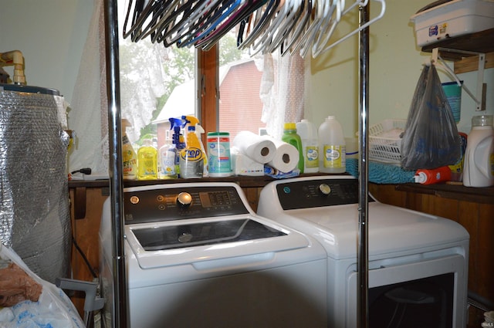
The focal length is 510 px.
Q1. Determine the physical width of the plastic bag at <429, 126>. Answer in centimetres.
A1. Just about 22.8 cm.

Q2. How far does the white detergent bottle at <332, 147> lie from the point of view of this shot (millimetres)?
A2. It's roughly 2539 mm from the lens.

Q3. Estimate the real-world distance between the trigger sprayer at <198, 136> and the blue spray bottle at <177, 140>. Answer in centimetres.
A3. Approximately 13.2 cm.

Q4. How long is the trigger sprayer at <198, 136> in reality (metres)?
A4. Around 0.294 m long.

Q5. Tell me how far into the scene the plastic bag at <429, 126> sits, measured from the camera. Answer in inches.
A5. The depth is 87.9 in.

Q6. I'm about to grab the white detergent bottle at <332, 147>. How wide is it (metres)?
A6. Just about 0.134 m.

